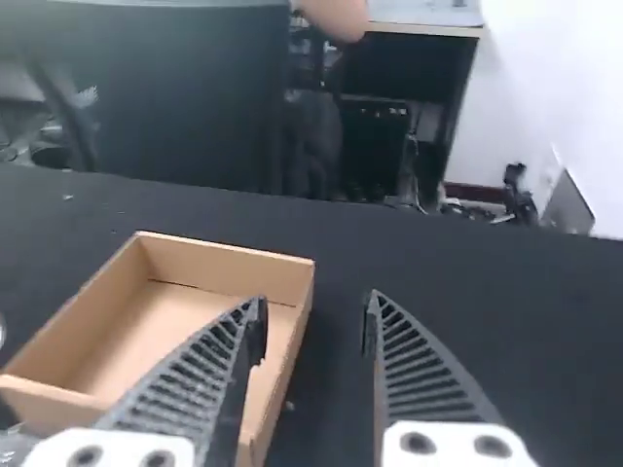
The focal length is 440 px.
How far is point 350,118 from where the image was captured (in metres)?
1.493

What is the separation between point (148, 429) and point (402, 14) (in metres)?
1.580

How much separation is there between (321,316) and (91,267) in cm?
21.0

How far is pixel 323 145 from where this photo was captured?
85.2cm

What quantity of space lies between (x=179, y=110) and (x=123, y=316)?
38.1 centimetres

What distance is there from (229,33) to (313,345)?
434mm

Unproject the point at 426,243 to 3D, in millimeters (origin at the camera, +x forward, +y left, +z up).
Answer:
(415, -102, -9)

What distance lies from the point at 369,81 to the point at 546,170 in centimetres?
66.0

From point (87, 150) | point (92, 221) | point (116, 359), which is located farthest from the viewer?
point (87, 150)

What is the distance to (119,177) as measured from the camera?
49.3 centimetres

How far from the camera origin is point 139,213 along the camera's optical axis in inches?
17.44

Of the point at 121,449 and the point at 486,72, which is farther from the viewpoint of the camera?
the point at 486,72

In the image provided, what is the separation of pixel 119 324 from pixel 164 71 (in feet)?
1.281

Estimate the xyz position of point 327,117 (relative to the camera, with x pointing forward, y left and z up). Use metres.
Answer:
(0.879, -0.017, 0.234)

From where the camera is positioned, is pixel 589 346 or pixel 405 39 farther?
pixel 405 39

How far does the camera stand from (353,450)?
0.266 meters

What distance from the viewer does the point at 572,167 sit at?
3.590 feet

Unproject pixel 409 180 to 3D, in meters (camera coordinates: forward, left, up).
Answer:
(1.635, -0.337, 0.199)

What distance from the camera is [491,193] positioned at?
165.0cm

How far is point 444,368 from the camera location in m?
0.098

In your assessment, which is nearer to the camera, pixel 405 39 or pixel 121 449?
pixel 121 449

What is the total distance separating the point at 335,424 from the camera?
27.9 cm

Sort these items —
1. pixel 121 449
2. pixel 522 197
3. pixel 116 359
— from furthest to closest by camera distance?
pixel 522 197 → pixel 116 359 → pixel 121 449
